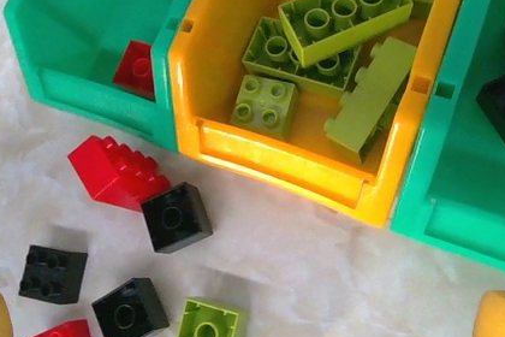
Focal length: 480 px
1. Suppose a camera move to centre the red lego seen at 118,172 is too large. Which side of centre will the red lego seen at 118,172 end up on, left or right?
right
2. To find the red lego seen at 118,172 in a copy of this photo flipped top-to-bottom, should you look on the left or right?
left
